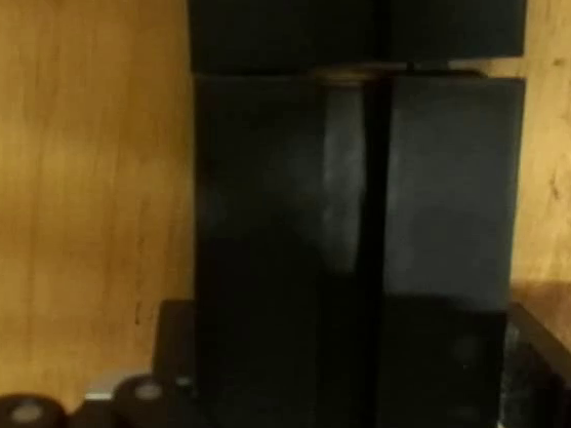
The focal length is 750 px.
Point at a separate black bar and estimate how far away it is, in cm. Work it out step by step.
Pixel: (453, 160)
Edges: (383, 285), (508, 294)
Apparent size = √((508 − 383)² + (294 − 285)²) = 125 px
True size ≈ 2.4 cm
Depth = focal length × true size / apparent size = 750 × 2.4 / 125 = 14.4 cm
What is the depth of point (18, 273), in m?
0.169
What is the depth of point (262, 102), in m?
0.135
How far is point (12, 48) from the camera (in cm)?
15.7
